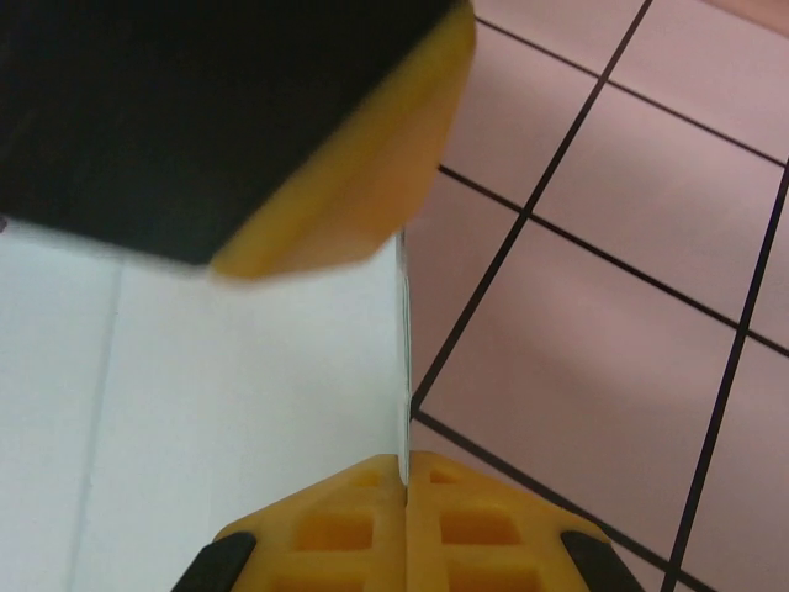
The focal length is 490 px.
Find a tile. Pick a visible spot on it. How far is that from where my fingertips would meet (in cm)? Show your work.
Where the fingertips would meet: pixel (405, 480), depth: about 9.3 cm
Tile: pixel (670, 197), depth: about 22.2 cm
Forward = object depth - fingertip depth = 22.2 - 9.3 = 12.9 cm
Right of the fingertips: about 12.5 cm
Down from the fingertips: about -8.2 cm
Straight-line distance = sqrt(forward^2 + right^2 + down^2) = sqrt(12.9^2 + 12.5^2 + (-8.2)^2) = 19.7 cm
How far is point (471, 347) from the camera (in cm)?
18.4
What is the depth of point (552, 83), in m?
0.25
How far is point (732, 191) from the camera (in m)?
0.23
